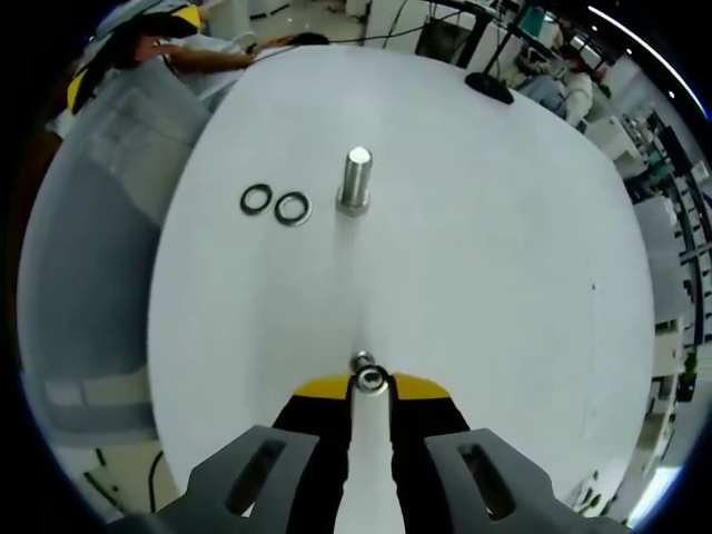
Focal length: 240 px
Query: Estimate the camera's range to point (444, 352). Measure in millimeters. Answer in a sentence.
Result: That's 191 millimetres.
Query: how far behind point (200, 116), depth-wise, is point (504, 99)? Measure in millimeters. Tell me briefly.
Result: by 85 millimetres
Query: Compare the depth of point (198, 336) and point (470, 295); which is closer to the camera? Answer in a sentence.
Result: Point (198, 336) is closest.
